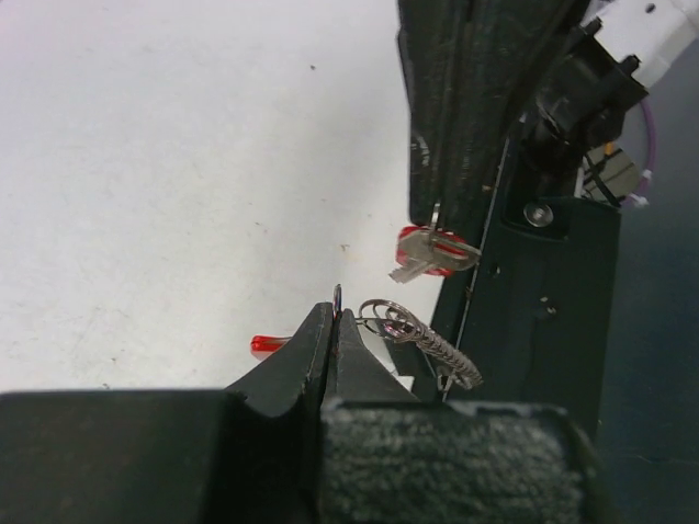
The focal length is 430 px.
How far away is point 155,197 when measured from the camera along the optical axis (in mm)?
478

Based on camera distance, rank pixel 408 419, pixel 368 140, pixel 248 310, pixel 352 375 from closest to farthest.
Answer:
pixel 408 419 → pixel 352 375 → pixel 248 310 → pixel 368 140

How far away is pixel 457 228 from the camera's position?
13.3 cm

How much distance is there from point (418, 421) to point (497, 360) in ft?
1.33

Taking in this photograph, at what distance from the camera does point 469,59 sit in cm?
10.9

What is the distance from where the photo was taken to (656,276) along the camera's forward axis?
44.0 cm

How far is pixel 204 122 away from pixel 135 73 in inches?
5.07

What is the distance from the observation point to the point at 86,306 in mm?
427

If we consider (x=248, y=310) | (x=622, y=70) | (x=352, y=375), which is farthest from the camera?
(x=248, y=310)

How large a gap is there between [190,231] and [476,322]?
12.26 inches

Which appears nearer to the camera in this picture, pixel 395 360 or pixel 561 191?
pixel 395 360

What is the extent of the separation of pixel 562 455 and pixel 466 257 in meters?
0.11

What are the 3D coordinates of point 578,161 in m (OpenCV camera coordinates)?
(0.246, -0.108, 0.462)

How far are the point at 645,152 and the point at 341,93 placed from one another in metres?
0.37

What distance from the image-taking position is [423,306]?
429 mm

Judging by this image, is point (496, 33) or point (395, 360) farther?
point (395, 360)

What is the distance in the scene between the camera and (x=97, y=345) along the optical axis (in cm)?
41.2

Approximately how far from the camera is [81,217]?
0.47 m

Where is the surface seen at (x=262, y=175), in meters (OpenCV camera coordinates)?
(-0.098, -0.097, 0.489)

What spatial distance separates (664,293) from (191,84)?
0.59 meters

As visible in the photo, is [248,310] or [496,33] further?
[248,310]

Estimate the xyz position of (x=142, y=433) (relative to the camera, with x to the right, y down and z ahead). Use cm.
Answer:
(-1.5, 1.3, 3.2)

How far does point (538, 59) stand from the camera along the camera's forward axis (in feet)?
0.36
